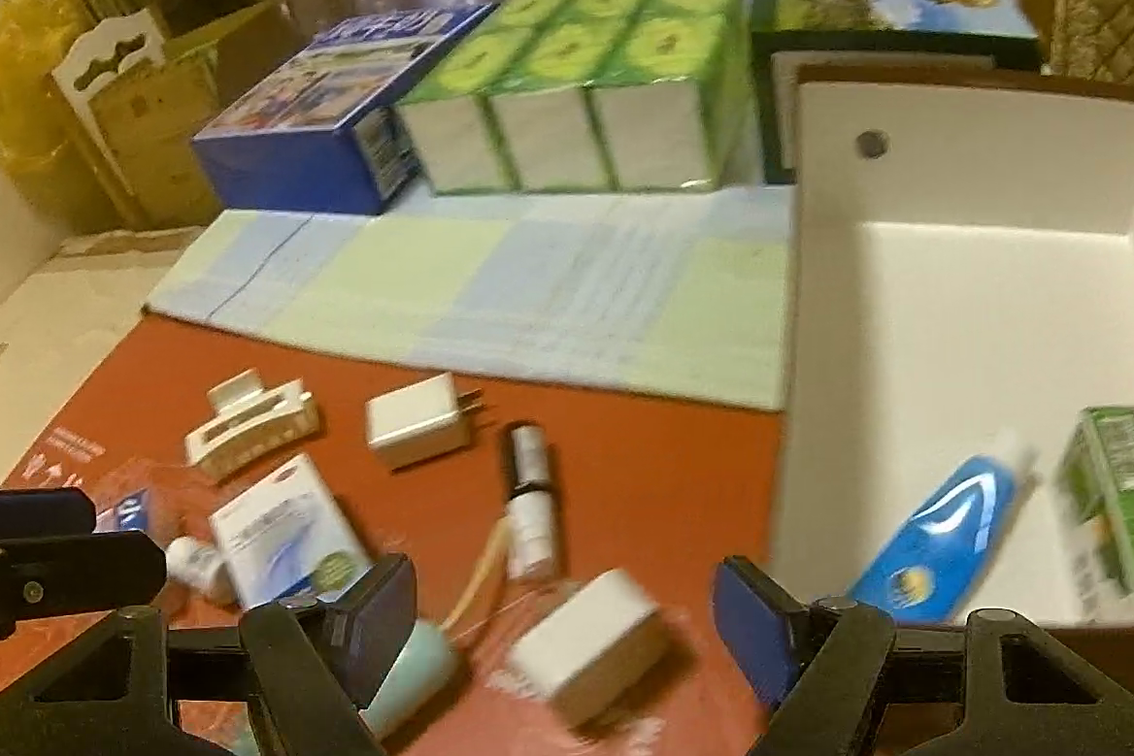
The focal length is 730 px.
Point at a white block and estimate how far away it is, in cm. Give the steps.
Location: (591, 637)
Opposite edges: (538, 699), (648, 595)
Size in pixels = sqrt((648 - 538)^2 + (699 - 595)^2) = 151 px
Actual size: about 5.7 cm
Distance from the camera = focal length * actual size / size in pixels = 730 * 5.7 / 151 = 27.6 cm
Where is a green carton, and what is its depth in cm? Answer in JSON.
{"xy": [1124, 510], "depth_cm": 22.0}
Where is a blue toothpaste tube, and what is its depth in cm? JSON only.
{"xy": [946, 531], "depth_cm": 27.8}
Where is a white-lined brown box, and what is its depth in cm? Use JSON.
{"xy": [1005, 159], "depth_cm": 37.8}
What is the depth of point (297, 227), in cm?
62.6
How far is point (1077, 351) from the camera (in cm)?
33.9
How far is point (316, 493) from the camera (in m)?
0.352
